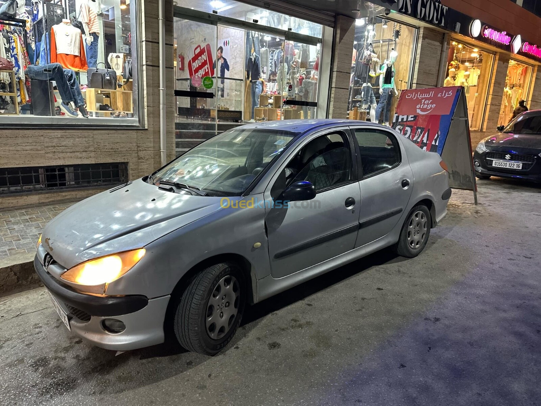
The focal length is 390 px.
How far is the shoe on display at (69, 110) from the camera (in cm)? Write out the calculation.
Endpoints: (57, 106), (78, 114)
Actual span ≈ 36.1 cm
Apparent span = √((78 − 57)² + (114 − 106)²) = 22 px
Depth = focal length × actual span ÷ apparent span = 390 × 36.1 ÷ 22 = 640.0 cm
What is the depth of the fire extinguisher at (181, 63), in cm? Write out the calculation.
Endpoints: (181, 53), (181, 70)
Actual span ≈ 32.9 cm
Apparent span = 70 − 53 = 17 px
Depth = focal length × actual span ÷ apparent span = 390 × 32.9 ÷ 17 = 754.8 cm
